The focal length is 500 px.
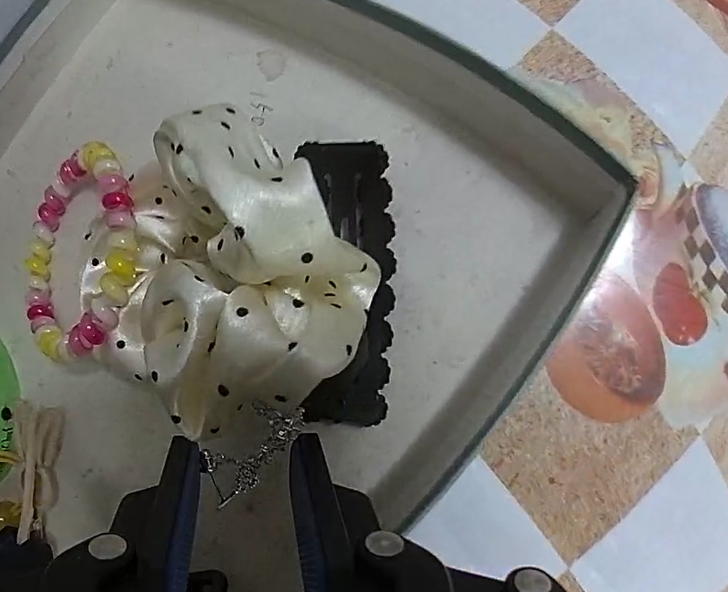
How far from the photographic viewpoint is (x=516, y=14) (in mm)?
158

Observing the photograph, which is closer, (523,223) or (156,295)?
(156,295)

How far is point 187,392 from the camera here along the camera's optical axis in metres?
0.10

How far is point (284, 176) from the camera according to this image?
101 millimetres

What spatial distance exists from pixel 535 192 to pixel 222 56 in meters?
0.12

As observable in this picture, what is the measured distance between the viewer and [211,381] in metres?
0.10

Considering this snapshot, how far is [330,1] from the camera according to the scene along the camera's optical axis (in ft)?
0.43

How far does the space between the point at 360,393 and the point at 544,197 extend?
8.2cm

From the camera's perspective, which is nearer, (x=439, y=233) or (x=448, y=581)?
(x=448, y=581)

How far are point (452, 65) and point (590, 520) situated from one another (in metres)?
0.14

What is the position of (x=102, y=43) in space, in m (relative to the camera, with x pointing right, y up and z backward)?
(-0.102, 0.110, -0.168)

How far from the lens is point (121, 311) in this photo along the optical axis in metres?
0.13

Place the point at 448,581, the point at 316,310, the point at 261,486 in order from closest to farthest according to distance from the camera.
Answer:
the point at 448,581, the point at 316,310, the point at 261,486

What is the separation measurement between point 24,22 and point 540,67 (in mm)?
194

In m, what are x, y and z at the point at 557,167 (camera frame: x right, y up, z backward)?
(0.058, 0.037, -0.134)

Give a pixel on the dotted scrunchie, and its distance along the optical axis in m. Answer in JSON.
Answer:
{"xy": [246, 277], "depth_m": 0.101}

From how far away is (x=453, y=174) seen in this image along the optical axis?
150mm

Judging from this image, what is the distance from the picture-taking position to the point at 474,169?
0.15 metres

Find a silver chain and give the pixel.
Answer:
(254, 450)
